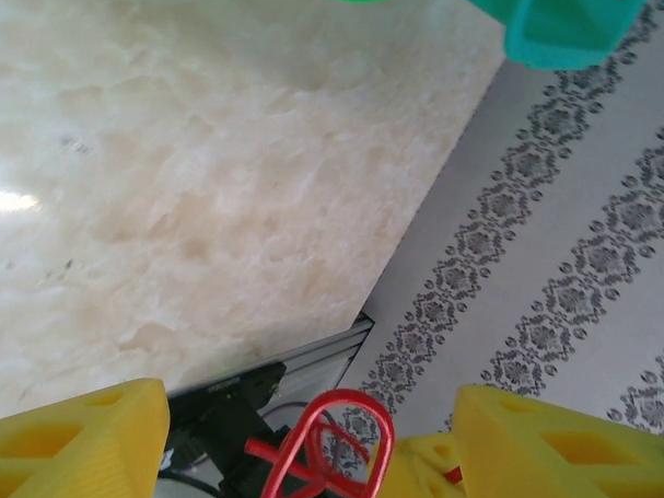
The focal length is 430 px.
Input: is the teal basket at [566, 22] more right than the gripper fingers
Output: Yes
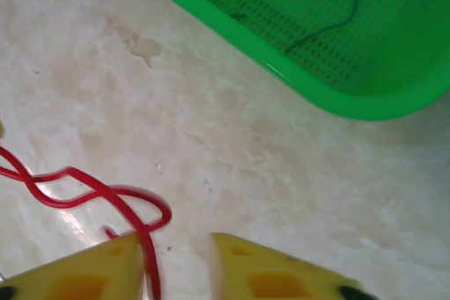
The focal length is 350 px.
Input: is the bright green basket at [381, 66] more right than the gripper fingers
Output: Yes
